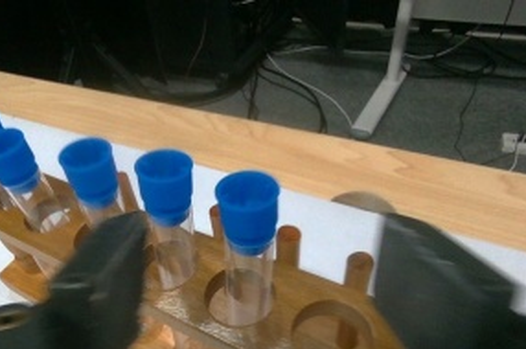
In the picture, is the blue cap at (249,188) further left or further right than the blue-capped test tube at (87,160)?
right
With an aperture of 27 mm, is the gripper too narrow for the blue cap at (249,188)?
no
